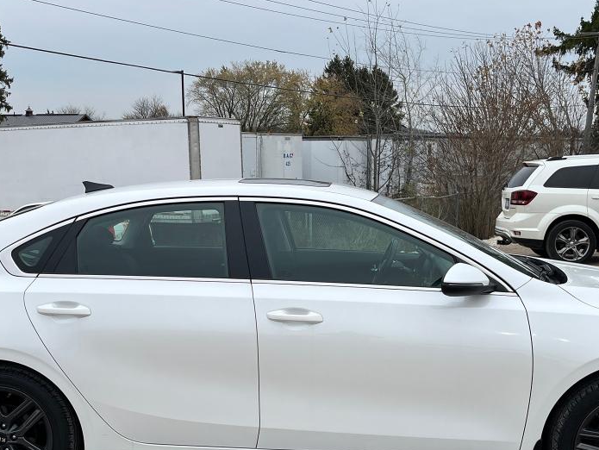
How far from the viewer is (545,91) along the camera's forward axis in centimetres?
2094

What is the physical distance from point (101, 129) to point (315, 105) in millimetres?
36372

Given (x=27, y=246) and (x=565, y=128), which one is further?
(x=565, y=128)

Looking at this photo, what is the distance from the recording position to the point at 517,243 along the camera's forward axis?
1260 centimetres

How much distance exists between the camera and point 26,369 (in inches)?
141

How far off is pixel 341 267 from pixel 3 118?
4487 centimetres

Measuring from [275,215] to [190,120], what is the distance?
15.6m

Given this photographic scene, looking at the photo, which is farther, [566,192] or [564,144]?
[564,144]

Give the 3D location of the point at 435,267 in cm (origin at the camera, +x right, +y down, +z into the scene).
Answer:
(64, 20, 357)

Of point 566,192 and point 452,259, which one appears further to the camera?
point 566,192

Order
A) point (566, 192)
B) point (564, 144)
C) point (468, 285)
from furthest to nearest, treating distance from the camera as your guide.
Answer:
point (564, 144) → point (566, 192) → point (468, 285)

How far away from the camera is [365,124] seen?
23663mm

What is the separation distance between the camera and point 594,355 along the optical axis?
3.39m

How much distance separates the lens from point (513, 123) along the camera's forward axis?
18149mm

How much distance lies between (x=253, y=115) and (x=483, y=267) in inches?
2199

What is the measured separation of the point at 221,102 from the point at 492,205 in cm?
4360

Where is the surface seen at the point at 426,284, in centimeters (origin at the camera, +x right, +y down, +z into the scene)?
(60, 28, 355)

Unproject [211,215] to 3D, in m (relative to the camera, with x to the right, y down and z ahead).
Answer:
(-0.43, -0.05, 3.74)

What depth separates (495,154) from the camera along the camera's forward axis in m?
17.8

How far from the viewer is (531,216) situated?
12.2 metres

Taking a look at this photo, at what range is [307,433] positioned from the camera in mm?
3521

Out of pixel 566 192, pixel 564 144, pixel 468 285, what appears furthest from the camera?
pixel 564 144

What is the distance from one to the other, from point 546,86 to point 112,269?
20668 millimetres
